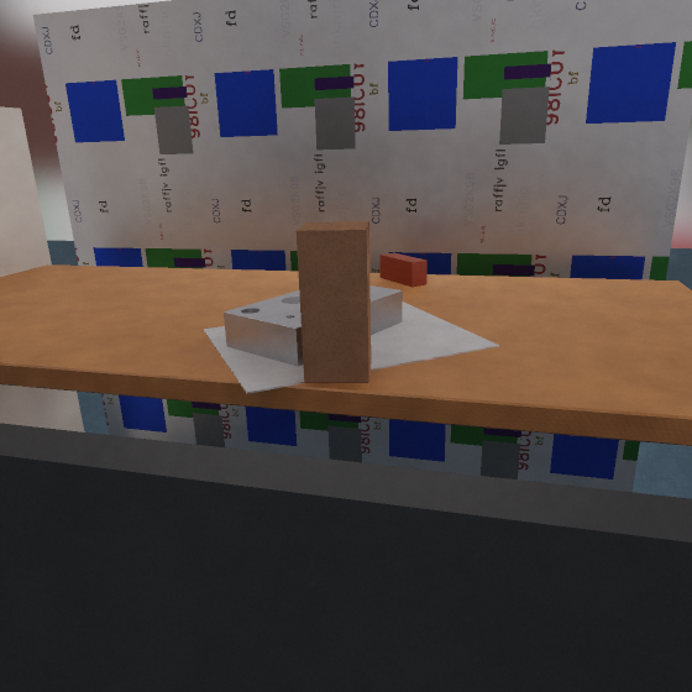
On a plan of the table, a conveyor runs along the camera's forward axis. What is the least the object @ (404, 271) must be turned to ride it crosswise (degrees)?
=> 59°
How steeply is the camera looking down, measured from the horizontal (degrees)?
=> 19°
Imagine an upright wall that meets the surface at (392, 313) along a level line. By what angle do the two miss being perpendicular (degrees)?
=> 90°
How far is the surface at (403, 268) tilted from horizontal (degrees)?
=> 89°
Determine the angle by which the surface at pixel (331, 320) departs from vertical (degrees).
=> 0°
